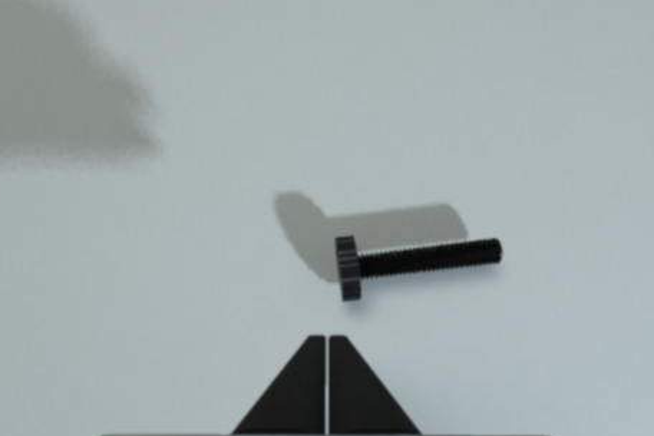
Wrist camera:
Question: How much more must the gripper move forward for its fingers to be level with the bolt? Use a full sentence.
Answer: Along the gripper's pointing direction, the bolt lies ahead of the fingertips by 63mm.

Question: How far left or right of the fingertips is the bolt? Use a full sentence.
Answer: Centering the tool tip on the bolt calls for a sideways translation of 35mm right.

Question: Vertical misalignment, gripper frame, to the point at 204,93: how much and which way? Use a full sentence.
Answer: In the tool frame, the up-or-down offset from the tool line to the point at 204,93 is 56mm up.

